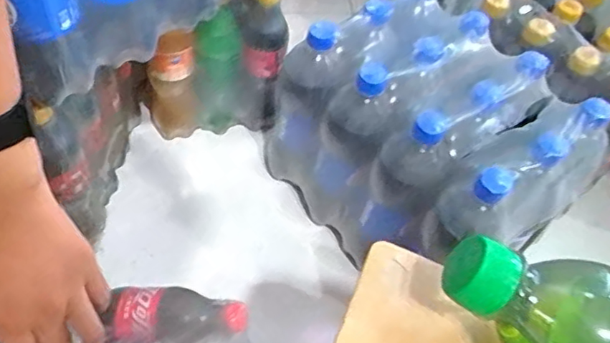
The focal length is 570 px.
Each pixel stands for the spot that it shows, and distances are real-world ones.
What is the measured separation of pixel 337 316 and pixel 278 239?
128 millimetres

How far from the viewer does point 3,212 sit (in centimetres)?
32.6

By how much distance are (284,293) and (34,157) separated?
0.43 m

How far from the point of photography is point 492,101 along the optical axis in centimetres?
60.2

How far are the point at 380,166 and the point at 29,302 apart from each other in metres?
0.37

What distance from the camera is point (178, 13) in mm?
572

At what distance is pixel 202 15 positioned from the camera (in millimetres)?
603

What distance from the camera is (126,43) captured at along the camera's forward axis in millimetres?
540

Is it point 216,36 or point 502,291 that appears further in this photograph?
point 216,36

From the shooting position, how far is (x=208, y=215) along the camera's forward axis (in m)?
0.77

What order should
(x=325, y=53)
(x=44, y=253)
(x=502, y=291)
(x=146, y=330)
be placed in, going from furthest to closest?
1. (x=325, y=53)
2. (x=146, y=330)
3. (x=44, y=253)
4. (x=502, y=291)

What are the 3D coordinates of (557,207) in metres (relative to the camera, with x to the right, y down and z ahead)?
(0.256, 0.037, 0.599)

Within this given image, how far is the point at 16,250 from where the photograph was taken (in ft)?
1.09

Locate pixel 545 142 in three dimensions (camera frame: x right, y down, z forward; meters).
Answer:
(0.230, -0.028, 0.563)

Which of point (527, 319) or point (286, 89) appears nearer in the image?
point (527, 319)

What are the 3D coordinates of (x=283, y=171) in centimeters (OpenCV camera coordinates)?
(-3.0, 0.0, 78.1)

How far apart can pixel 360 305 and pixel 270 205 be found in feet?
1.70

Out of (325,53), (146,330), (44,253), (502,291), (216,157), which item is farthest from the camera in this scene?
(216,157)

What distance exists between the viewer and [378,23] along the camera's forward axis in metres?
0.67

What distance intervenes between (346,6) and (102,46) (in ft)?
2.07

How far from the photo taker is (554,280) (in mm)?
242

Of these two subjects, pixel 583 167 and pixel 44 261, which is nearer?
pixel 44 261

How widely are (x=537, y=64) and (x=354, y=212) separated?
255 mm
